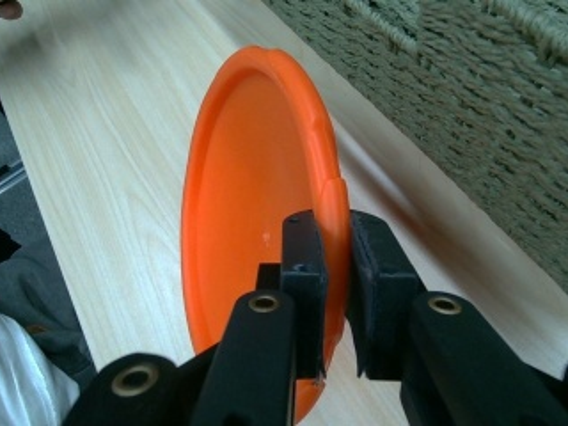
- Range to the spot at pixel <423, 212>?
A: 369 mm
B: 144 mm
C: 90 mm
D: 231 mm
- D: 231 mm
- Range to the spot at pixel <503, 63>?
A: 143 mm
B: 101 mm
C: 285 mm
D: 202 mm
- A: 143 mm
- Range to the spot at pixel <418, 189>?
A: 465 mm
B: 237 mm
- B: 237 mm
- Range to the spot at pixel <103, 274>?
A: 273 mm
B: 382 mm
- A: 273 mm
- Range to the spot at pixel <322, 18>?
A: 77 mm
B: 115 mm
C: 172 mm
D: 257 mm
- D: 257 mm
